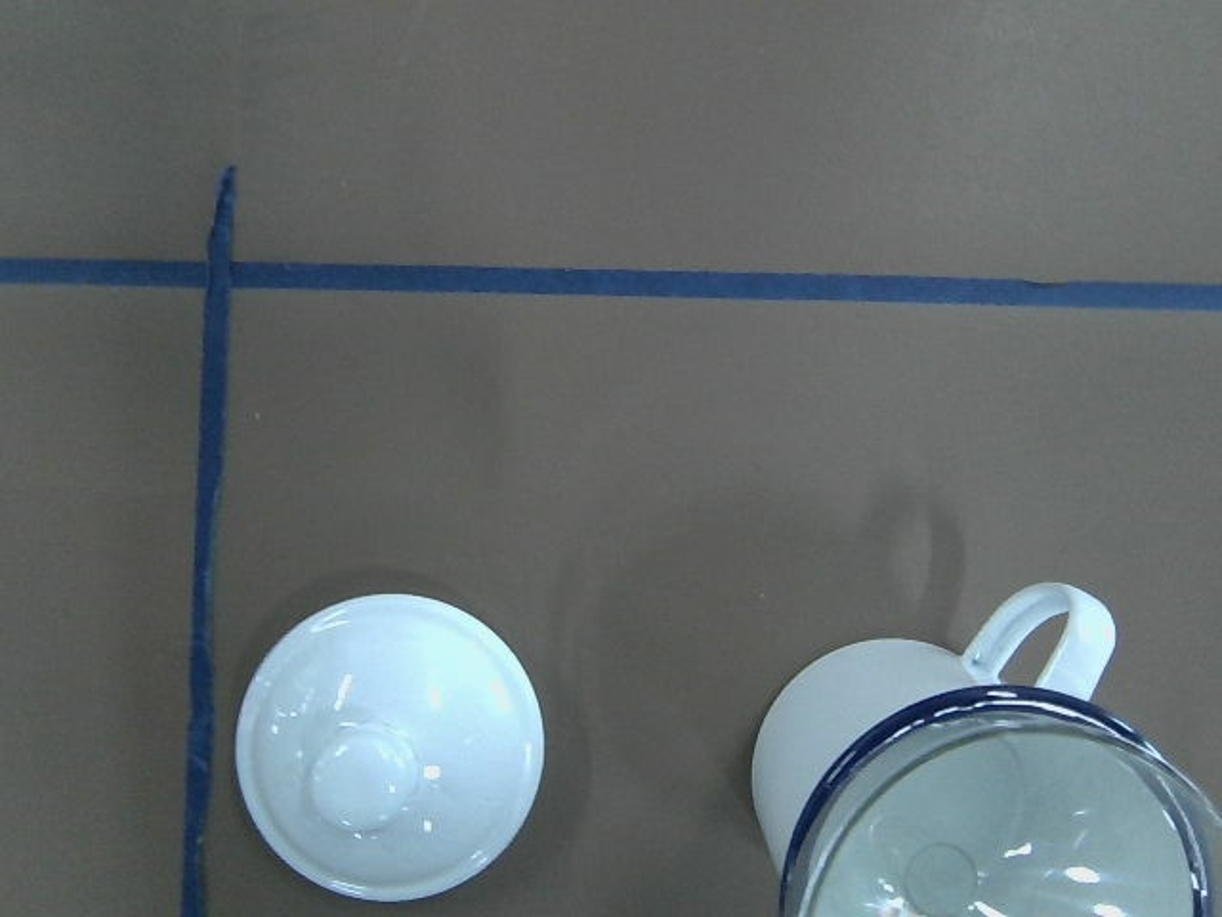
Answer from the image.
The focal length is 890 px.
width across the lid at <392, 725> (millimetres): 105
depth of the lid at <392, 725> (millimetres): 293
